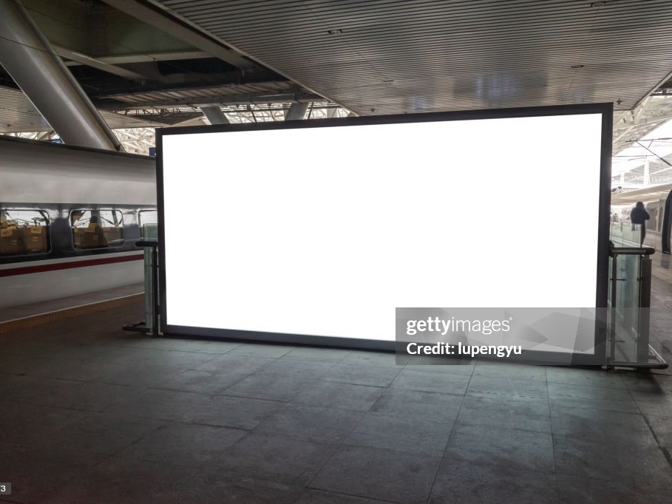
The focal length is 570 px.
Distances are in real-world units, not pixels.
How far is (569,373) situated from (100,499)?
4460mm

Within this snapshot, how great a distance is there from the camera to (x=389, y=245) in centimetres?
642

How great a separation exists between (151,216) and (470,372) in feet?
30.5

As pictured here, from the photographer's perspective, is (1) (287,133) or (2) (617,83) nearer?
(1) (287,133)

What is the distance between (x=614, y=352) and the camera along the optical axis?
19.5 ft

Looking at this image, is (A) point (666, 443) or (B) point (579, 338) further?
(B) point (579, 338)

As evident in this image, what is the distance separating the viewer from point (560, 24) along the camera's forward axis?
29.4ft

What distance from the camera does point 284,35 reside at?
948cm

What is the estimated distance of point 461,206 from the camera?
20.2 feet

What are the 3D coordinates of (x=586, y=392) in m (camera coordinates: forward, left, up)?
(5.18, -2.25, -1.26)

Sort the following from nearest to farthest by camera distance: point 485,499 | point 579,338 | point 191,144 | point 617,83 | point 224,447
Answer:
point 485,499 < point 224,447 < point 579,338 < point 191,144 < point 617,83

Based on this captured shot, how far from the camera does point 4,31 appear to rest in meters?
10.8

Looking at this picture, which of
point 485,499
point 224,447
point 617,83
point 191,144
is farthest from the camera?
point 617,83

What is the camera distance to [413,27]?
908 cm

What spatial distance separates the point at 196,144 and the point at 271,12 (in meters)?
2.64

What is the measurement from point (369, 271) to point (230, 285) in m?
1.82

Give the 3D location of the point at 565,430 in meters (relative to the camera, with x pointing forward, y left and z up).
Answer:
(4.32, -1.72, -1.34)

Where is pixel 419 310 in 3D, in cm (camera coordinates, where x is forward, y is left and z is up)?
(635, -93, -64)

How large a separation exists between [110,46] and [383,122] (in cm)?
1199

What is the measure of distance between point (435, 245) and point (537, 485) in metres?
3.12

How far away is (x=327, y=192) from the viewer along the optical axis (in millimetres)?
6632

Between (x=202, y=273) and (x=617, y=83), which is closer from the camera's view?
(x=202, y=273)

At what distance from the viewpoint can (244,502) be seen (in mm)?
3284
